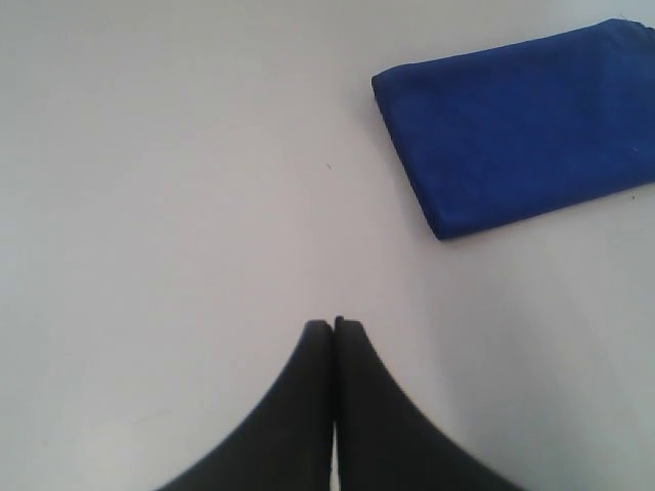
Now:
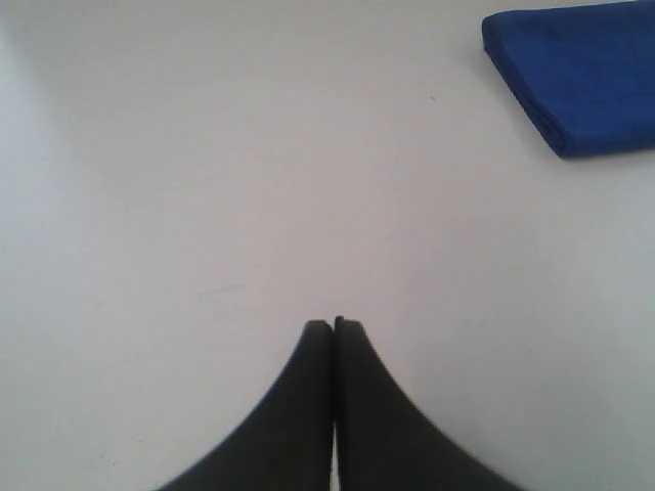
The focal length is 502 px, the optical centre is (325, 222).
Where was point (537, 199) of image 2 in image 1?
[418, 287]
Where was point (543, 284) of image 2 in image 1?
[420, 377]
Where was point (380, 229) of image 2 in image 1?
[292, 331]
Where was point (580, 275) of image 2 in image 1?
[447, 365]
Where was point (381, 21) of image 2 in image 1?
[277, 55]
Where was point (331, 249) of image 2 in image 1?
[252, 357]
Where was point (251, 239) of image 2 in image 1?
[181, 354]
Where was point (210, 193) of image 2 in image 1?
[135, 303]
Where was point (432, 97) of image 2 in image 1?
[330, 165]
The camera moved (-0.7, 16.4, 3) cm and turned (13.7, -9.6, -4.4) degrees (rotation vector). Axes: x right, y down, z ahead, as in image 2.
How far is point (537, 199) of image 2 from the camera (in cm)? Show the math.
Same point in image 1: (418, 287)
Lens distortion: small
With the camera's turn undone = (418, 287) rotated by (-13.7, 9.6, 4.4) degrees = (508, 434)
Disparity in y = 434 - 199 = 235 px
Pixels from centre = 434 - 222 = 212 px
Depth = (focal length * move down - pixels from centre * move ahead) / disparity = (502 * 16.4 - 212 * 3) / 235 = (8232.8 - 636) / 235 = 7596.8 / 235 = 32.3 cm
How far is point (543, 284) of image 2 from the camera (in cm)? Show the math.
Same point in image 1: (420, 377)
Lens distortion: small
With the camera's turn undone = (420, 377) rotated by (-13.7, 9.6, 4.4) degrees = (509, 546)
Disparity in y = 546 - 284 = 262 px
Pixels from centre = 546 - 222 = 324 px
Depth = (focal length * move down - pixels from centre * move ahead) / disparity = (502 * 16.4 - 324 * 3) / 262 = (8232.8 - 972) / 262 = 7260.8 / 262 = 27.7 cm
